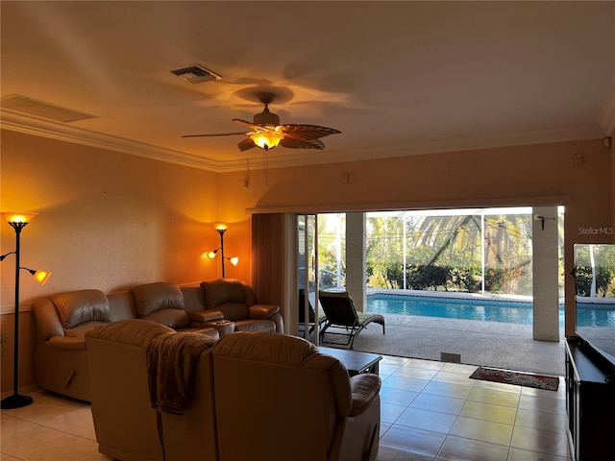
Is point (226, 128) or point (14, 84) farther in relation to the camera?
point (226, 128)

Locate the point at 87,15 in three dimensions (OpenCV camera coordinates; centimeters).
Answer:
(-116, -114, 237)

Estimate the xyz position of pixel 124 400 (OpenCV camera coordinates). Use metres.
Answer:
(-1.18, 1.09, 2.87)

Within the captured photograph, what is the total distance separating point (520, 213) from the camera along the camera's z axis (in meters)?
10.8

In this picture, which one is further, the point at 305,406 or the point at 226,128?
the point at 226,128

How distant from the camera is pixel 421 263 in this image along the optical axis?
1241cm

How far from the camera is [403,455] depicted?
3.15 meters

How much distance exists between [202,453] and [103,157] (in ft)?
12.8

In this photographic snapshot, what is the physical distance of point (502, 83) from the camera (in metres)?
3.39

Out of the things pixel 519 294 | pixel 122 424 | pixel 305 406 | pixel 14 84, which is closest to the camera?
pixel 305 406

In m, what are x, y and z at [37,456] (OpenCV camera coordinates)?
(-1.90, 1.60, 3.15)

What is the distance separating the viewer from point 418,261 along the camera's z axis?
12430 millimetres

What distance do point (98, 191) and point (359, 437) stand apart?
417 centimetres

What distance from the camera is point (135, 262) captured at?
5672mm

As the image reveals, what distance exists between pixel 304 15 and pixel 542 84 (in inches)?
82.3

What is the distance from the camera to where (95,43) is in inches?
107

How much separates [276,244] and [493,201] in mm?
3003

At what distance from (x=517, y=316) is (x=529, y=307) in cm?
87

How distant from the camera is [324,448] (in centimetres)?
226

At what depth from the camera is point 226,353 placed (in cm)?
247

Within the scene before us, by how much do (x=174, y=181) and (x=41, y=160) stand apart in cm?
186

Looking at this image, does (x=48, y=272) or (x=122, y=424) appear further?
(x=48, y=272)

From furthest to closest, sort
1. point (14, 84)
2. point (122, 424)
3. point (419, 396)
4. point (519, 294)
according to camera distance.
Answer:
point (519, 294), point (419, 396), point (14, 84), point (122, 424)
